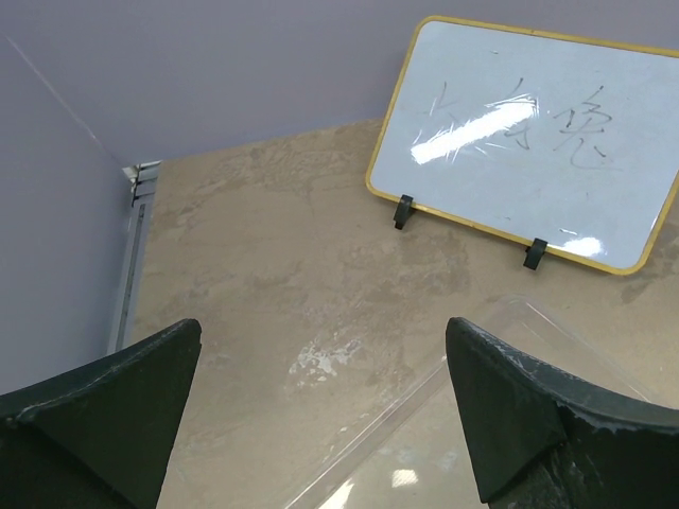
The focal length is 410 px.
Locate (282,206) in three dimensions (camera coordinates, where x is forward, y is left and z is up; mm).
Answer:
(537, 81, 67)

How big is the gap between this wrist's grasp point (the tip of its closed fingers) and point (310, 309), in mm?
310

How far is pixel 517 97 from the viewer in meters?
0.430

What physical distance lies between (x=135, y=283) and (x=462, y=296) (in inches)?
15.72

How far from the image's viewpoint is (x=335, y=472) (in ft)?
1.200

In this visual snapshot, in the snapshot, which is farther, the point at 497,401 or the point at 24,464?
the point at 497,401

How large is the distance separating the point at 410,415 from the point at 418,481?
5.5cm

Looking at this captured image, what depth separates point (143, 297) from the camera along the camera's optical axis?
49.8 centimetres

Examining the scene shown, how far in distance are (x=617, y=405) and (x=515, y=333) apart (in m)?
0.357

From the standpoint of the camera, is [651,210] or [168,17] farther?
[168,17]

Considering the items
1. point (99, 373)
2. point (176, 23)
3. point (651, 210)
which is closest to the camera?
point (99, 373)

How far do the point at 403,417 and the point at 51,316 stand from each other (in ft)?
1.255

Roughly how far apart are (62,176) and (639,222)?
2.095 ft

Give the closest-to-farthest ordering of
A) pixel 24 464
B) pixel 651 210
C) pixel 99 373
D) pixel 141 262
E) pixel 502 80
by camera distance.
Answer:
1. pixel 24 464
2. pixel 99 373
3. pixel 651 210
4. pixel 502 80
5. pixel 141 262

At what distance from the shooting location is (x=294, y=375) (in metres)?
0.418

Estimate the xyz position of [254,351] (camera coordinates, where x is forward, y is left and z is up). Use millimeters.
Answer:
(438, 96, -99)

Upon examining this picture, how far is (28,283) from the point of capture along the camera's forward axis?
1.367 ft

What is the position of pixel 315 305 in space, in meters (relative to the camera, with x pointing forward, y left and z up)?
(0.456, 0.032, -0.053)

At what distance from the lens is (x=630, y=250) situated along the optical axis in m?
0.392

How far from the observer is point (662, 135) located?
15.06 inches

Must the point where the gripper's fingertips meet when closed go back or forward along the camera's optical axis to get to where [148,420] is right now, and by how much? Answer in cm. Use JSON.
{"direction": "back", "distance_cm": 4.2}

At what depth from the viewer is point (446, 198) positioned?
1.501 ft

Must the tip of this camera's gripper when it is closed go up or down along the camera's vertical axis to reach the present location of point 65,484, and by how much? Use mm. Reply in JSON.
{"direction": "down", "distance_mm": 17}

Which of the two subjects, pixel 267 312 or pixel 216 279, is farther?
pixel 216 279

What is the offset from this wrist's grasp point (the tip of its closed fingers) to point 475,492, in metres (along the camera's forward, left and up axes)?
(0.194, -0.118, -0.171)

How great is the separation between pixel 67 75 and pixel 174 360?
54.2 centimetres

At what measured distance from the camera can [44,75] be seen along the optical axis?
0.497 meters
